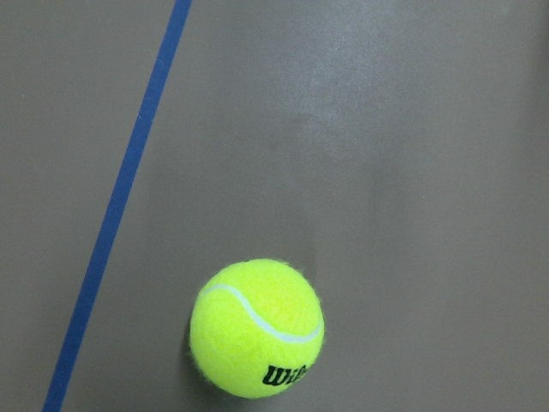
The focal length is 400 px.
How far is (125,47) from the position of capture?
24.6 cm

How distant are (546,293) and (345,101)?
0.579 feet

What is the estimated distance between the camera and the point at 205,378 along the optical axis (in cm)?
23.4

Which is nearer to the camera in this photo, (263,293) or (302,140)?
(263,293)

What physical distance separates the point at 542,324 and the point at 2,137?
0.35 m

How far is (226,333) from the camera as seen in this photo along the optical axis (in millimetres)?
179

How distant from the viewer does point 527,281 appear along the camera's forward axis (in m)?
0.25

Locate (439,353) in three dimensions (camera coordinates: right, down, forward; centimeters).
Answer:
(10.1, 9.1, 24.3)

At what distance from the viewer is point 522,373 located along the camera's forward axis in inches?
9.64

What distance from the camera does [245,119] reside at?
0.25m

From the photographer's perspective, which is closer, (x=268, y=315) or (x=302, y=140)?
(x=268, y=315)

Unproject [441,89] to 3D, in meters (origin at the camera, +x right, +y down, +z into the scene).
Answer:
(0.108, -0.074, 0.255)

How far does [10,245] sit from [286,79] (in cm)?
19.5

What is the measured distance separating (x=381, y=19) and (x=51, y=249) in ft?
0.82

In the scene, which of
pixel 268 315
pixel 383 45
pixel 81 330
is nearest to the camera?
pixel 268 315

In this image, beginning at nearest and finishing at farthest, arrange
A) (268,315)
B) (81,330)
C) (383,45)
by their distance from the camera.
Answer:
(268,315), (81,330), (383,45)

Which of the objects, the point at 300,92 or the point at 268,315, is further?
the point at 300,92

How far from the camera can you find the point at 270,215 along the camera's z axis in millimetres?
243

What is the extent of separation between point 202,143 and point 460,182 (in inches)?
6.48

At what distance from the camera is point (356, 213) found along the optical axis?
24.6 centimetres

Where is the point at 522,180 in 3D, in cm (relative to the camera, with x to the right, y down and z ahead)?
(16.0, -1.5, 25.4)

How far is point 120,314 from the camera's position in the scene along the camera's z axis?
0.768 ft

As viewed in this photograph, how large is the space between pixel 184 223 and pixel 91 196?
0.06 m
